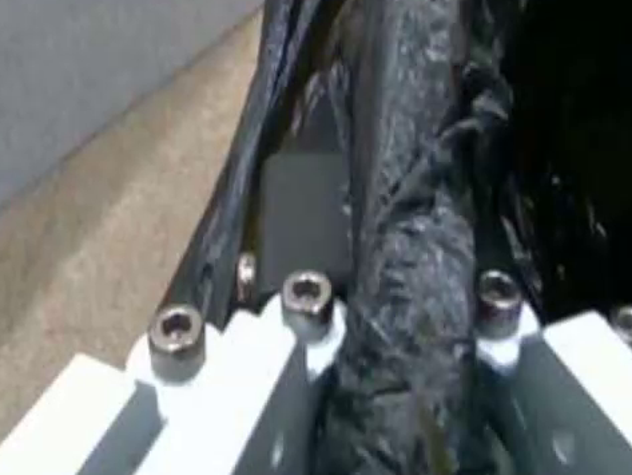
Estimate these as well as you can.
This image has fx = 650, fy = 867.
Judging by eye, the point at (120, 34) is 53.0 cm from the camera.
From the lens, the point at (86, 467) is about 7.4 cm away.
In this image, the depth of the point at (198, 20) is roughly 59.5 cm.
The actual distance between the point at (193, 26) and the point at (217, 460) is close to 55.6 cm.
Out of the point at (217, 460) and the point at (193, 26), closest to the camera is the point at (217, 460).
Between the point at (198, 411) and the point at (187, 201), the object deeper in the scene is the point at (187, 201).
